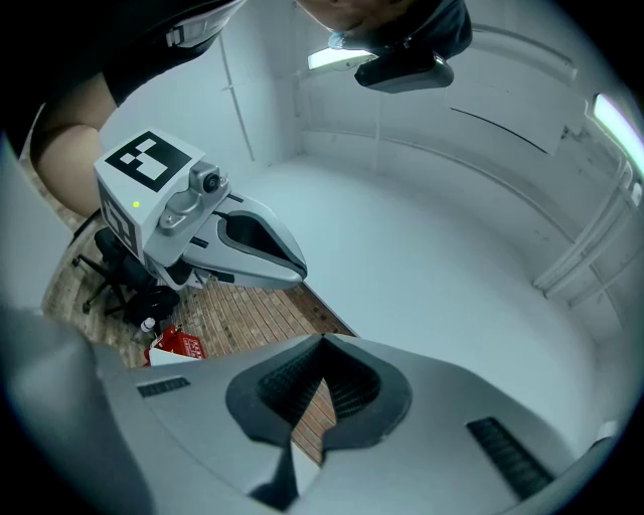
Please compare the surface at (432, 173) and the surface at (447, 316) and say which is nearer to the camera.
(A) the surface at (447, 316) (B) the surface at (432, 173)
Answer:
(A)
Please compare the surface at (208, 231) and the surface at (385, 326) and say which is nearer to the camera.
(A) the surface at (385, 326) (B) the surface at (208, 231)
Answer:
(B)
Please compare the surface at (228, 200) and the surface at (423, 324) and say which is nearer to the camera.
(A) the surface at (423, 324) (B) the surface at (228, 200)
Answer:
(B)
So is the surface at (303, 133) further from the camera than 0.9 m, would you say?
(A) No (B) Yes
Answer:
(B)
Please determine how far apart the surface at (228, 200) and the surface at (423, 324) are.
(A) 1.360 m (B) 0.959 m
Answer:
(B)
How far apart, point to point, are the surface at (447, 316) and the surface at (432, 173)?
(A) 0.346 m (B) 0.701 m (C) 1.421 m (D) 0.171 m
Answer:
(C)
